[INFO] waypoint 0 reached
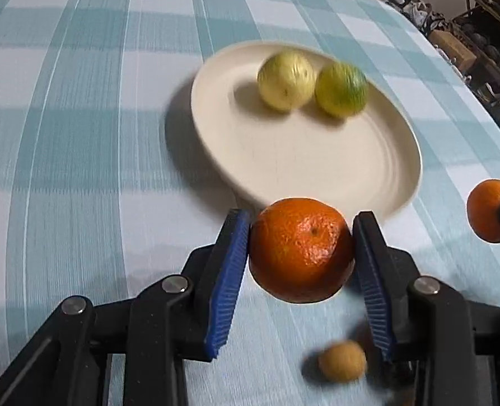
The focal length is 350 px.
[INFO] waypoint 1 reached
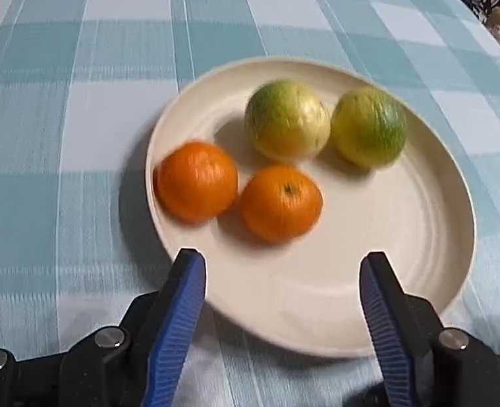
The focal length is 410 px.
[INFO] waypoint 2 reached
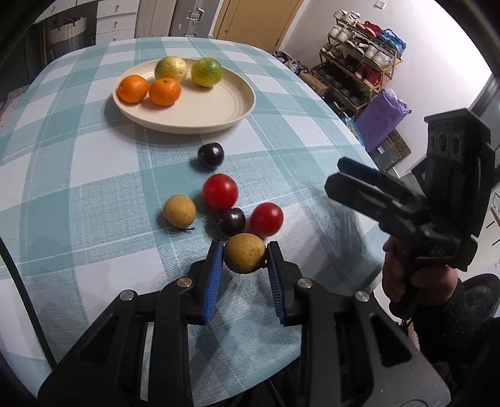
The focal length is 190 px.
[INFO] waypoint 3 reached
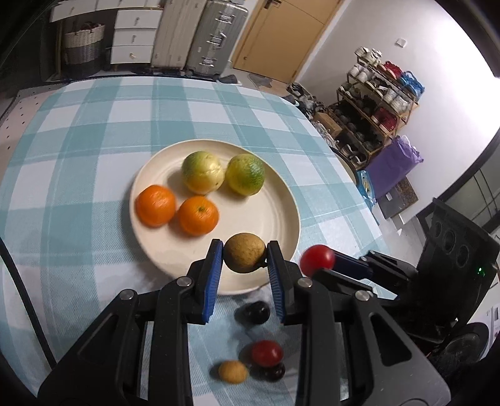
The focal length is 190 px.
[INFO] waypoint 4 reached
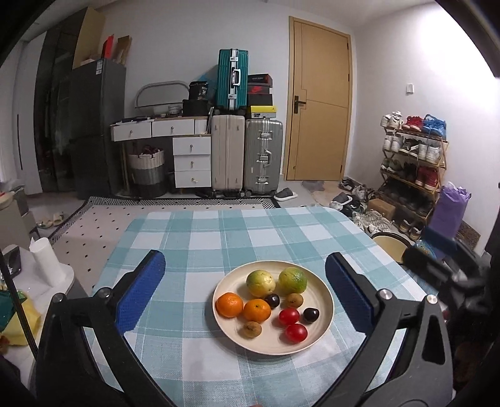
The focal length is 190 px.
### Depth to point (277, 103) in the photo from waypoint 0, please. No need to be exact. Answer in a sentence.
From the lens, point (277, 103) in the photo from waypoint 0 is about 10 inches away.

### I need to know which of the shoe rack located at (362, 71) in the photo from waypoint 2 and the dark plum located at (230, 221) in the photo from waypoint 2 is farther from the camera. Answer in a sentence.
Of the shoe rack located at (362, 71) in the photo from waypoint 2 and the dark plum located at (230, 221) in the photo from waypoint 2, the more remote from the camera is the shoe rack.

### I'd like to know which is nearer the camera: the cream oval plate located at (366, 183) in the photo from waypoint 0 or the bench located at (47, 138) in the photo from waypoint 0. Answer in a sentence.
Of the bench located at (47, 138) in the photo from waypoint 0 and the cream oval plate located at (366, 183) in the photo from waypoint 0, the one nearer the lens is the bench.

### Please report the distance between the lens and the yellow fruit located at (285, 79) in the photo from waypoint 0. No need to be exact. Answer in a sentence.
Along the camera's viewing axis, the yellow fruit located at (285, 79) in the photo from waypoint 0 is 10 inches out.

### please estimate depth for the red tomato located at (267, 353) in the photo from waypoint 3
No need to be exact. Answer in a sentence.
The photo places the red tomato located at (267, 353) in the photo from waypoint 3 at a depth of 5 inches.

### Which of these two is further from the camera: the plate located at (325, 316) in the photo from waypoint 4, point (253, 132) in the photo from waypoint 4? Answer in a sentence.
Between the plate located at (325, 316) in the photo from waypoint 4 and point (253, 132) in the photo from waypoint 4, the one lying at greater depth is point (253, 132) in the photo from waypoint 4.

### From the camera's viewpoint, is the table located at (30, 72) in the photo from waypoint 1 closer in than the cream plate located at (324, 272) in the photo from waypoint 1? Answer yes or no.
No

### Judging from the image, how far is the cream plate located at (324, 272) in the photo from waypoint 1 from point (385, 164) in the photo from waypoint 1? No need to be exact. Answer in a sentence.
The vector from the cream plate located at (324, 272) in the photo from waypoint 1 to point (385, 164) in the photo from waypoint 1 has a length of 3 inches.

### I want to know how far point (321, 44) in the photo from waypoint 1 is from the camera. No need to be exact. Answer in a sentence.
Along the camera's viewing axis, point (321, 44) in the photo from waypoint 1 is 13 inches out.

